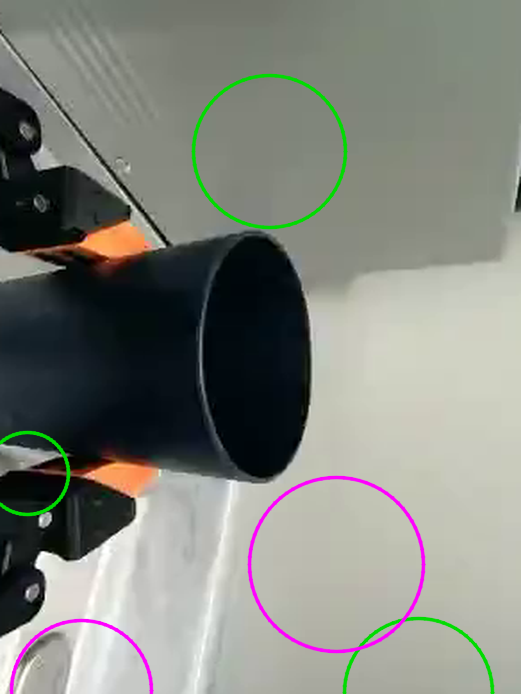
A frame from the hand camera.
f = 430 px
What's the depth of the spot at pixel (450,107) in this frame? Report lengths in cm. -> Depth: 26.7 centimeters.
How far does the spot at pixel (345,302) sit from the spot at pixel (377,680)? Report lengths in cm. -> I get 35.0 centimeters.
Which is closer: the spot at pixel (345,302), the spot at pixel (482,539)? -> The spot at pixel (482,539), by the look of it.
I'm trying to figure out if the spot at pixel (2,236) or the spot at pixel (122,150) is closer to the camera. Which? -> The spot at pixel (2,236) is nearer the lens.
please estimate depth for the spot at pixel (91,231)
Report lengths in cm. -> Depth: 12.1 centimeters.
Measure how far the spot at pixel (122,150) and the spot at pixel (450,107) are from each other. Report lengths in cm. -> I get 23.1 centimeters.
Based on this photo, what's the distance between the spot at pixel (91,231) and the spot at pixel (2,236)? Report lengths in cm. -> 3.1 centimeters or so.
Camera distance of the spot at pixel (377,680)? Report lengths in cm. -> I'd say 32.7 centimeters.
